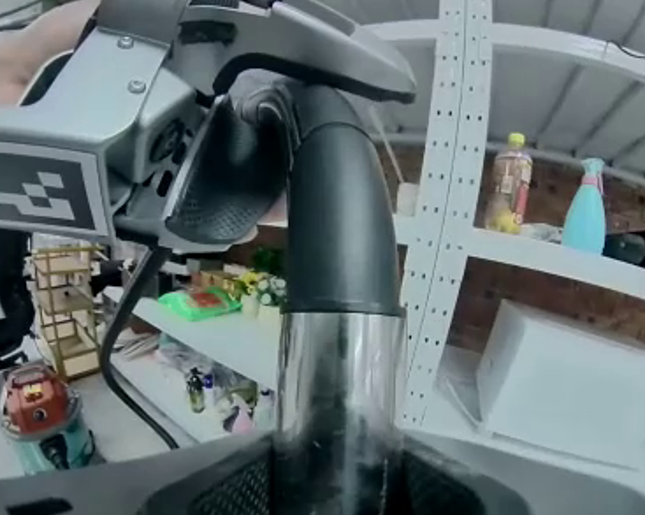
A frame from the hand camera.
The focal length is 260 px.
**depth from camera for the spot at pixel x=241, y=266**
145.7 centimetres.

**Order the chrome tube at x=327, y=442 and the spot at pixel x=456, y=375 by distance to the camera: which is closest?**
The chrome tube at x=327, y=442.

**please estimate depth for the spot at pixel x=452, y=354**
82.1 centimetres.

